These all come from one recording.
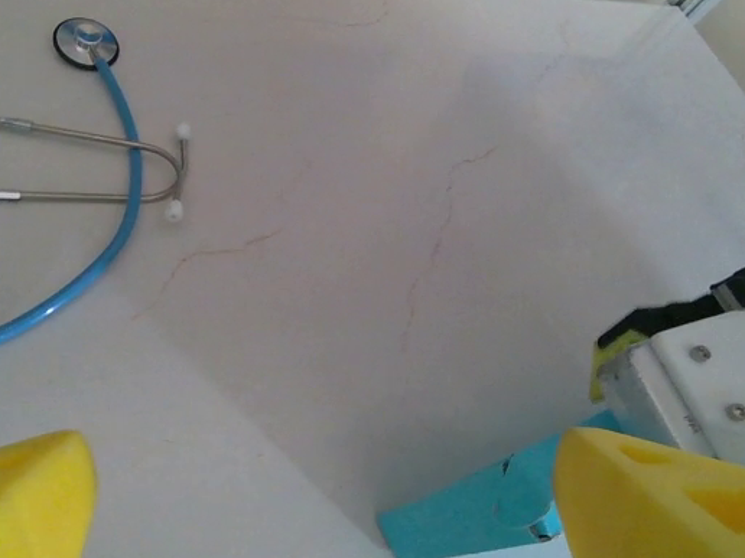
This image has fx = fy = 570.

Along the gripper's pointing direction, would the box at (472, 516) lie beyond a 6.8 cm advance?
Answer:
Yes.
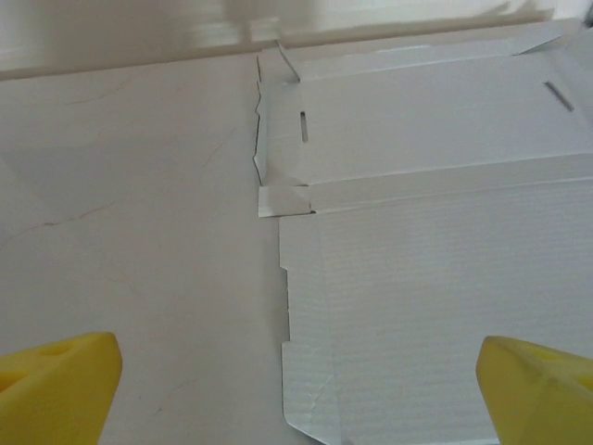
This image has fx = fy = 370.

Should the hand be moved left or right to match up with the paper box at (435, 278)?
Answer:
Looks like right.
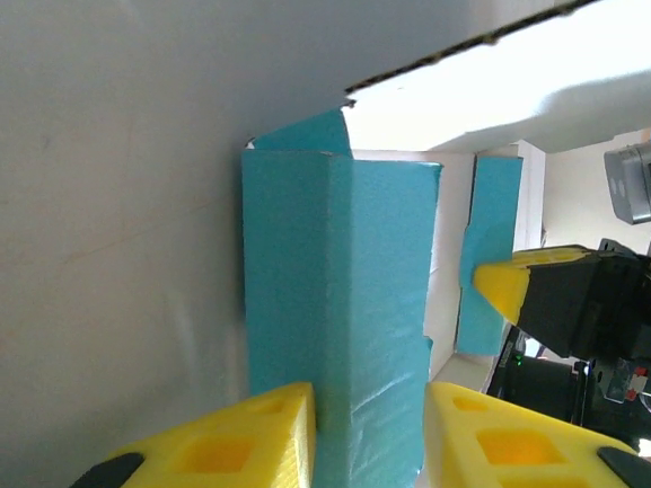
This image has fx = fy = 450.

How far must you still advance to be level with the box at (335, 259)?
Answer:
About 0.6 cm, forward only.
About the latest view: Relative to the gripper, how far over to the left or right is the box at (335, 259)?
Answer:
0.7 cm to the left, roughly.
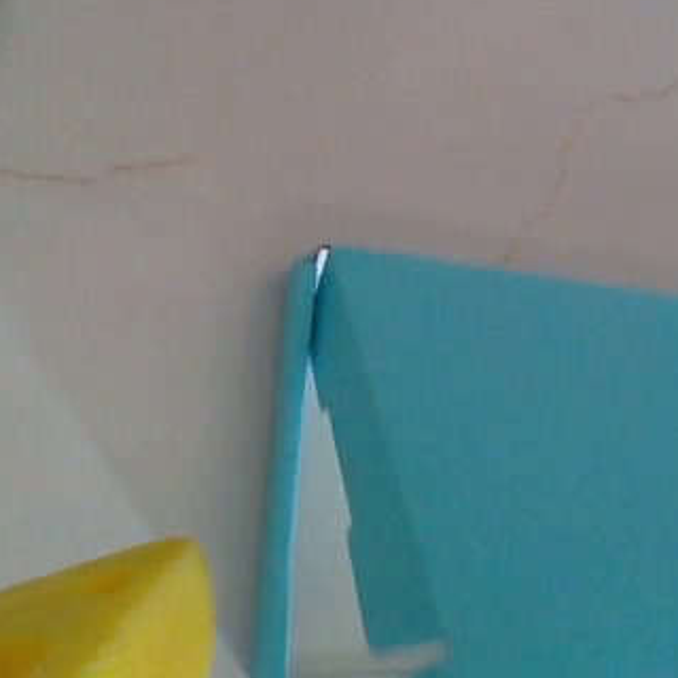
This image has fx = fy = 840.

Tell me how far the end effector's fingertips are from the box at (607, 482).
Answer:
About 14.6 cm straight-line.
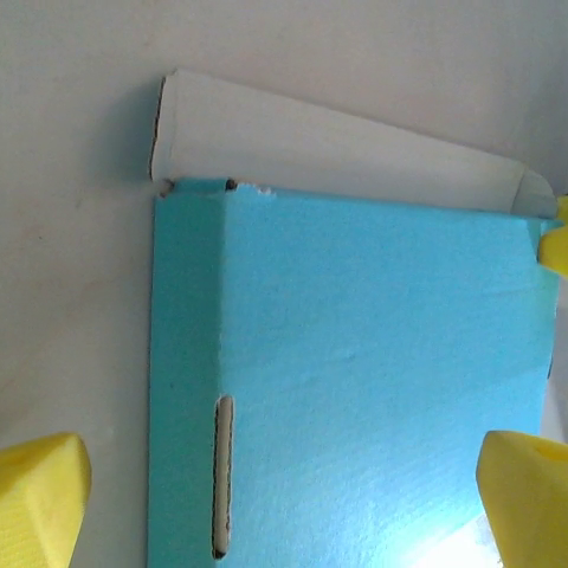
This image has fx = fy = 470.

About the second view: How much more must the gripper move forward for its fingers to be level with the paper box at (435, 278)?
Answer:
Roughly 8.8 cm.
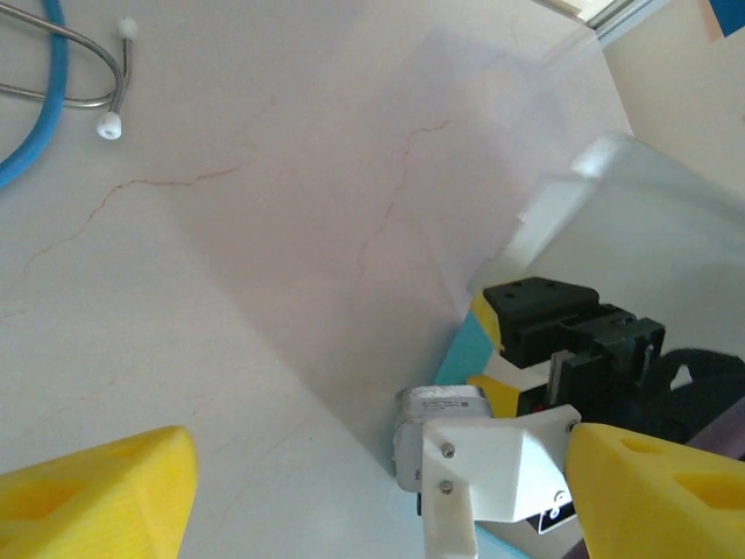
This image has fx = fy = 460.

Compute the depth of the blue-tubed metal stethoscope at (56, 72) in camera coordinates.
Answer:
Maybe 23.7 cm.
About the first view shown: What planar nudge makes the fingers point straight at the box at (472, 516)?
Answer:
Shift it 6.5 cm to the right and 13.5 cm down.
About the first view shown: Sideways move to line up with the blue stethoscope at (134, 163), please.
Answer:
Around 12.3 cm to the left.
